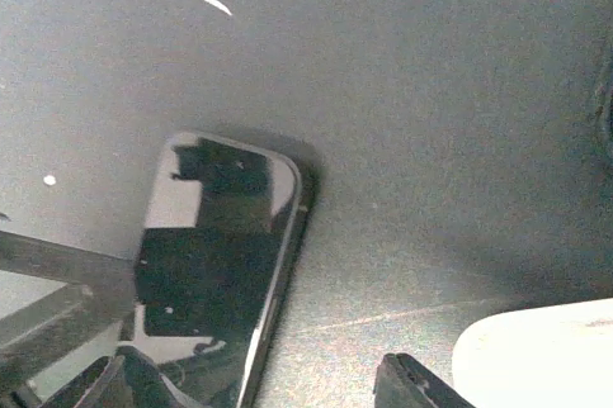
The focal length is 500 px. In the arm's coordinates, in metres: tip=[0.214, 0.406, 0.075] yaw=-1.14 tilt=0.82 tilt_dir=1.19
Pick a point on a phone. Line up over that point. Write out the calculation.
Phone: pixel (229, 207)
Going straight down, the gripper lands at: (390, 337)
Error right in the picture ≈ -0.059 m
Error up in the picture ≈ 0.044 m
Picture right, in the arm's axes = (cos(yaw), sin(yaw)) = (cos(-1.14), sin(-1.14)) = (0.418, -0.909)
Picture up, in the arm's axes = (-sin(yaw), cos(yaw)) = (0.909, 0.418)
Move = error right × picture right + error up × picture up = -0.059 × (0.418, -0.909) + 0.044 × (0.909, 0.418) = (0.015, 0.072) m
New position = tip + move = (0.214, 0.406) + (0.015, 0.072) = (0.229, 0.478) m
Length of the move = √(0.015² + 0.072²) = 0.074 m
Lined up already (within 0.02 m)? 0.074 ≥ 0.02, so no
